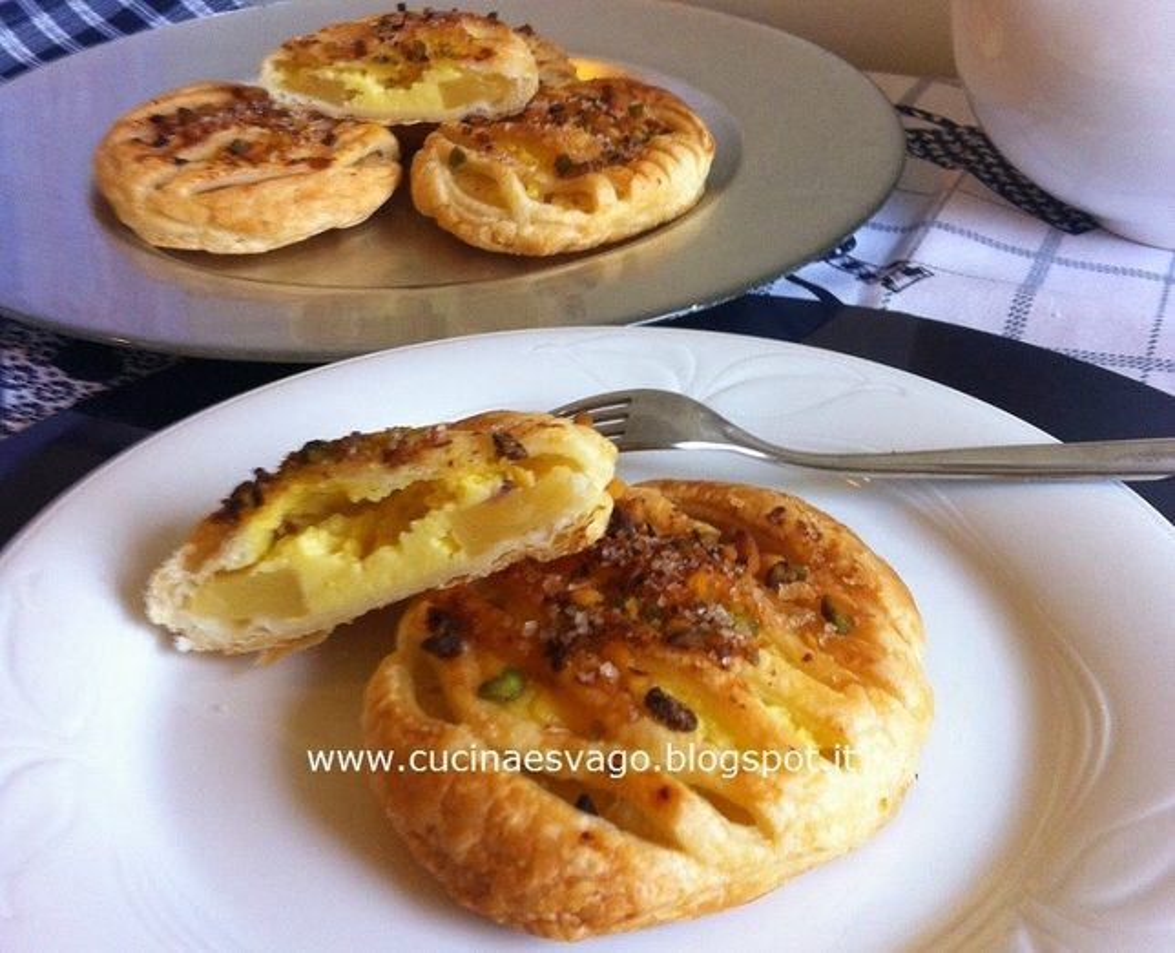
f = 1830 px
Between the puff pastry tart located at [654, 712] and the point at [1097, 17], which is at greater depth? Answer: The point at [1097, 17]
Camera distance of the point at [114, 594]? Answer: 360 millimetres
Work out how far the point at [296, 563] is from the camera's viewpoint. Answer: 356 millimetres
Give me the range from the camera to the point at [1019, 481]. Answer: 381 millimetres
